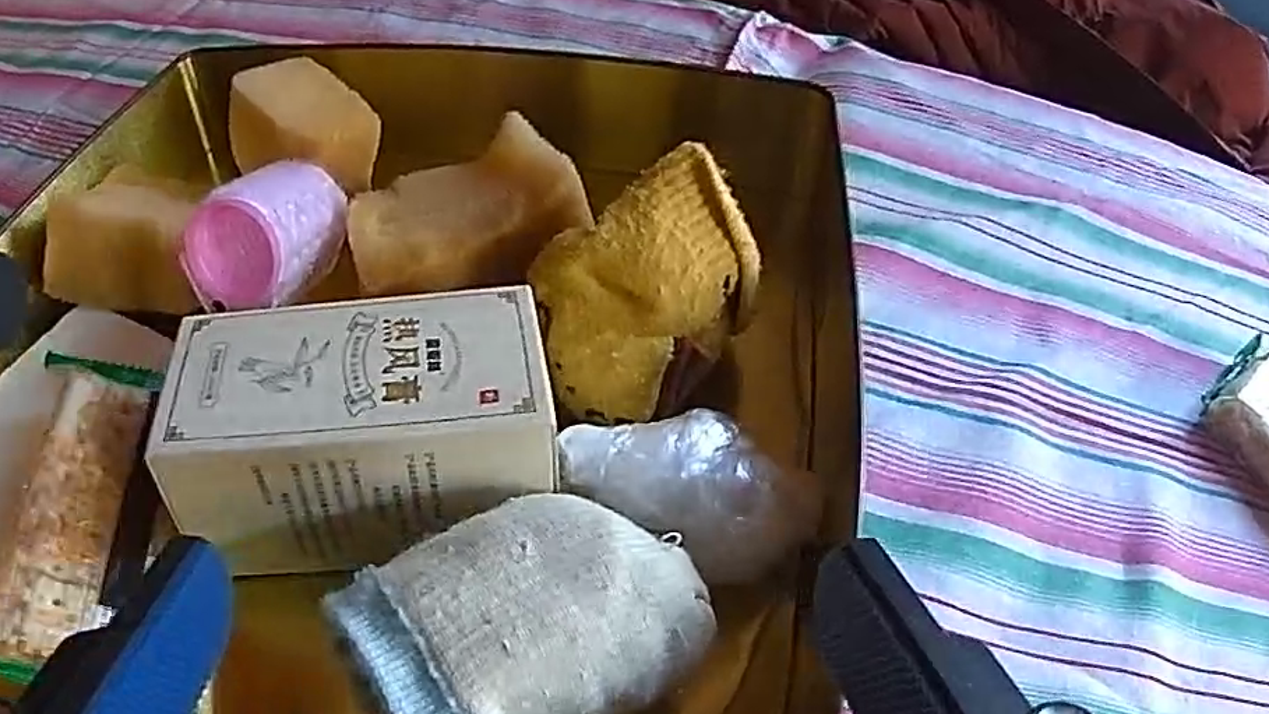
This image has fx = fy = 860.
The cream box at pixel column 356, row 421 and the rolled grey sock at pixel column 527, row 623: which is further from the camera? The cream box
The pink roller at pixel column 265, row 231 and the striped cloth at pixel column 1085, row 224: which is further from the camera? The striped cloth
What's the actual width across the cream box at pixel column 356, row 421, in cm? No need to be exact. 6 cm
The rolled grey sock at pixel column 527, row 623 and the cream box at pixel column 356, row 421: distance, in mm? 61 mm
